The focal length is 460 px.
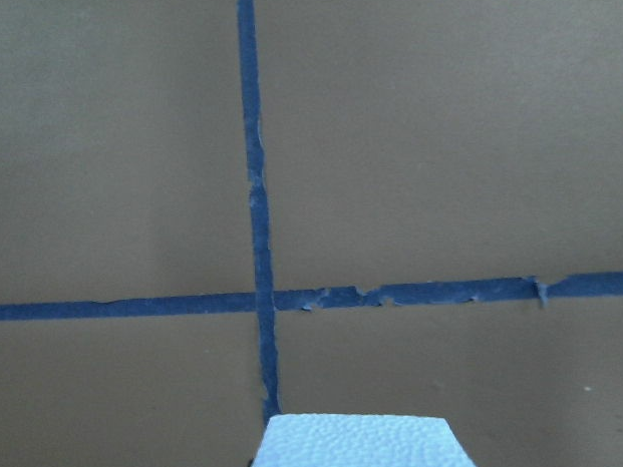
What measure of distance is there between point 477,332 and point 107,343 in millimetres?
195

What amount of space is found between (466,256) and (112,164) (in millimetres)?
199

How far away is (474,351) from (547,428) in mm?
42

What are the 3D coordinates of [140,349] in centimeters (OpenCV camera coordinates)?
(-9.3, 6.3, 25.3)

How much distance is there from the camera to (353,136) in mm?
227

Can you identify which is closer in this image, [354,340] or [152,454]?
[354,340]

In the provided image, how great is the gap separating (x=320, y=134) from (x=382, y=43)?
5.3 cm

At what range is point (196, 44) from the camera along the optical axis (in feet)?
0.84

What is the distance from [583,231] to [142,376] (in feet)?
0.75

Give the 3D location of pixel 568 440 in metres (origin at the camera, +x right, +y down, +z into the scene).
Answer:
(0.107, 0.086, 0.192)

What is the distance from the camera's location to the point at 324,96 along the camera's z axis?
0.23m

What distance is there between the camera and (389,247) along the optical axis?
0.22 m

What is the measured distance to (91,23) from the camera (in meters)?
0.28

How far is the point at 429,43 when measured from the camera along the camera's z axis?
220 millimetres

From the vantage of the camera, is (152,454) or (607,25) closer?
(607,25)

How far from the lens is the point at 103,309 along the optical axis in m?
0.26

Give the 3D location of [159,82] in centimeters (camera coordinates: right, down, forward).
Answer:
(-8.6, -8.5, 26.2)

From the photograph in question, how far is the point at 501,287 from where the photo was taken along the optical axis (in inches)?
8.00

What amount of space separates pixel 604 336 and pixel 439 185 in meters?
0.09

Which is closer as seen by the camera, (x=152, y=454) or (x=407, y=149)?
(x=407, y=149)

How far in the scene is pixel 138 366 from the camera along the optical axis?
0.829 ft
